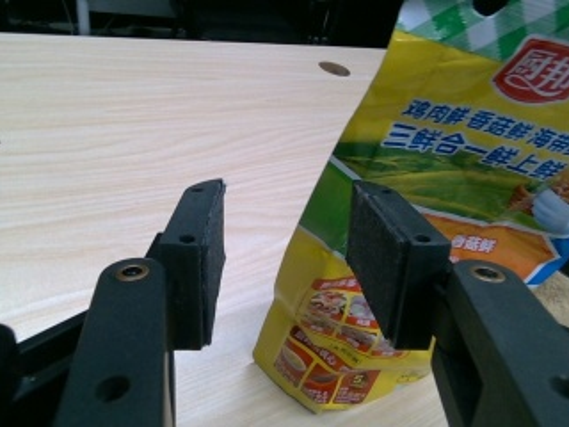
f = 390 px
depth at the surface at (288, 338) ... 18 centimetres.
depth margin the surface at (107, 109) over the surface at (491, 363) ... 30 centimetres.
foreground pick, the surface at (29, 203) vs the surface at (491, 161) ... The surface at (491, 161).
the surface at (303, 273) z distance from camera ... 15 centimetres.
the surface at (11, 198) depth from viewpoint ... 25 centimetres.
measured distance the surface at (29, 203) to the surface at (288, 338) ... 20 centimetres.
